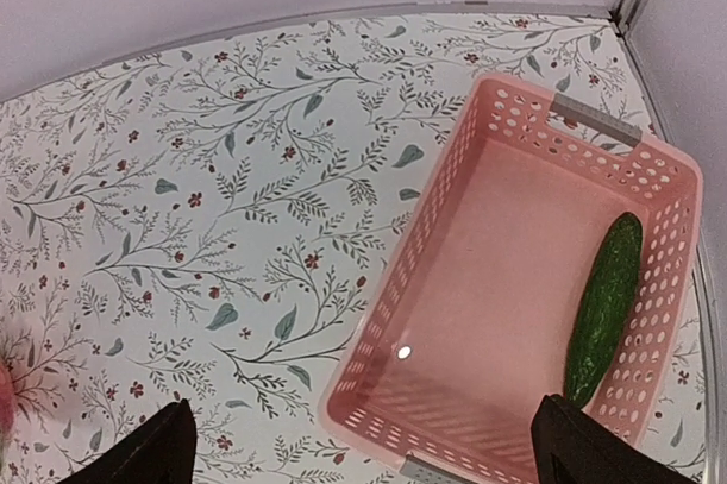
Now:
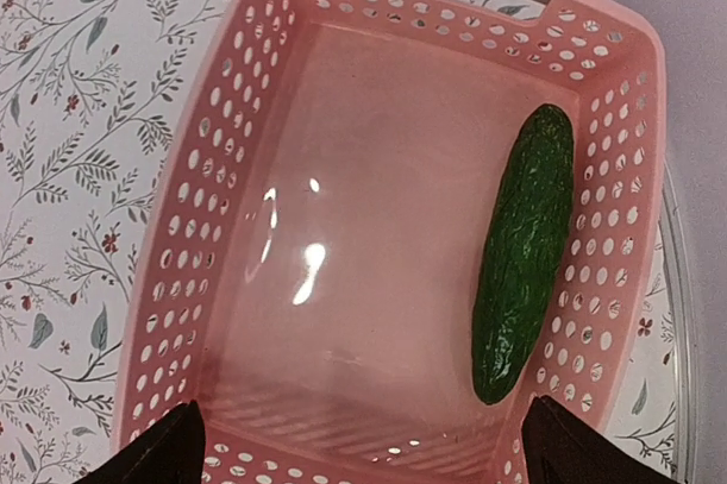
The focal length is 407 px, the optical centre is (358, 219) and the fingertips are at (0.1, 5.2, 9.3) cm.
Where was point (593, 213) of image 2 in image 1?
[651, 284]
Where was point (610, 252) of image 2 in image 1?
[659, 308]
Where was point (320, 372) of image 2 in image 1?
[458, 375]
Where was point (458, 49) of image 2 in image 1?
[574, 170]
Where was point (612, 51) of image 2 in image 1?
[671, 180]
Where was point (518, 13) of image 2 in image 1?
[613, 149]
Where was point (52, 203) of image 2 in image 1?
[261, 223]
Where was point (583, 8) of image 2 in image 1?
[656, 151]
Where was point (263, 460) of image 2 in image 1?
[408, 434]
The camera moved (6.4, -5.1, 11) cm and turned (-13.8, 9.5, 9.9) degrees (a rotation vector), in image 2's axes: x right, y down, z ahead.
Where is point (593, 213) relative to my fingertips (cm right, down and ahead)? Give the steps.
In image 1: (651, 284)
Lens distortion: too large to triangulate
Estimated depth ~ 19.5 cm
Right of the camera ~ 12.7 cm
Down from the camera ~ -0.3 cm
From the fingertips = (right, down, depth) - fingertips = (12.7, -0.3, 19.5) - (0.1, 5.2, 9.3) = (12.6, -5.5, 10.2) cm
Would closing now pinch that exact spot? no
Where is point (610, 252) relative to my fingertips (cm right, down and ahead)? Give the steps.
In image 1: (659, 308)
Lens distortion: large, but it mostly cancels out here
With the camera's turn undone = (659, 308) rotated by (13.8, -9.5, -9.9) degrees = (565, 163)
Disparity in y = 163 - 252 = -89 px
Pixels from centre = 163 - 219 = -56 px
Depth = (focal length * move down - pixels from centre * move ahead) / disparity = (407 * (-5.1) - (-56) * 11) / (-89) = (-2075.7 - (-616)) / (-89) = -1459.7 / (-89) = 16.4 cm
Right of the camera ~ 11.8 cm
Down from the camera ~ 1.6 cm
From the fingertips = (right, down, depth) - fingertips = (11.8, 1.6, 16.4) - (0.1, 5.2, 9.3) = (11.7, -3.6, 7.1) cm
Would closing now pinch that exact spot? no
